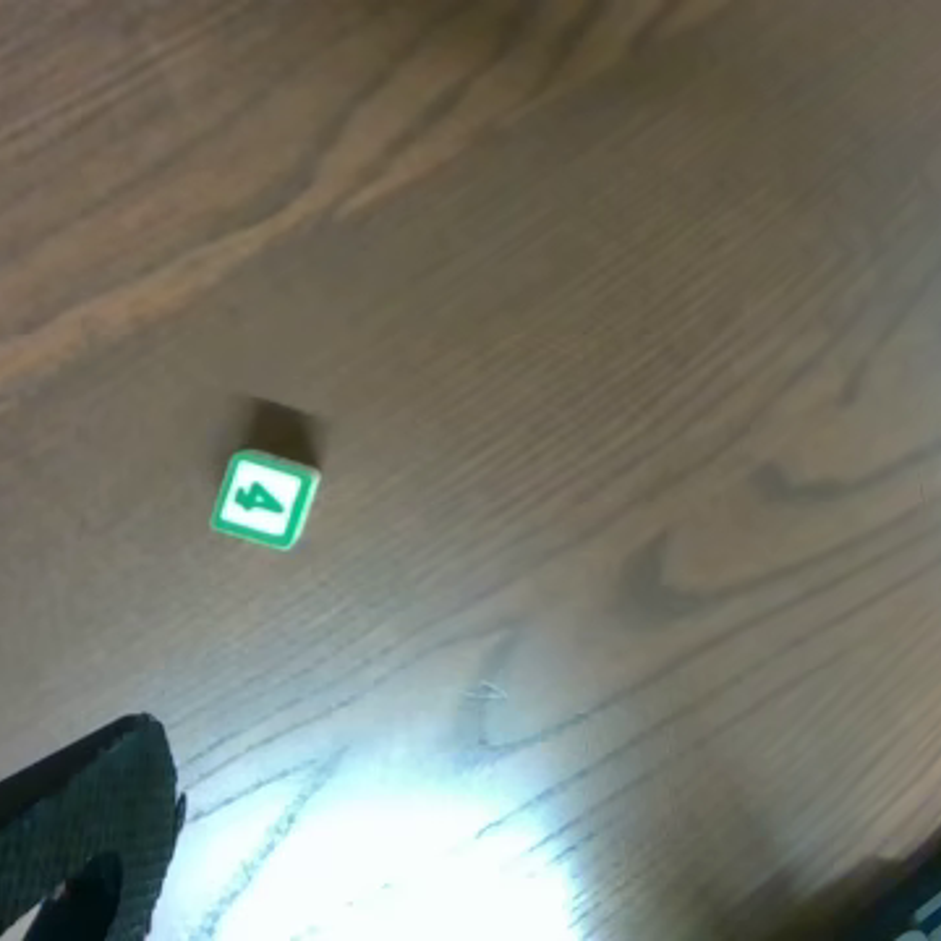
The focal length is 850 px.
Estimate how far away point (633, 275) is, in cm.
36.2
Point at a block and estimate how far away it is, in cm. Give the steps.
Pixel: (265, 497)
Edge pixels: (252, 540), (278, 457)
Size in the image = sqrt((278 - 252)^2 + (540 - 457)^2) = 87 px
Physical size ≈ 3.1 cm
Distance from the camera = focal length * physical size / size in the image = 850 * 3.1 / 87 = 30.3 cm
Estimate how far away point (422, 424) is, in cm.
34.7
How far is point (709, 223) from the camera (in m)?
0.368
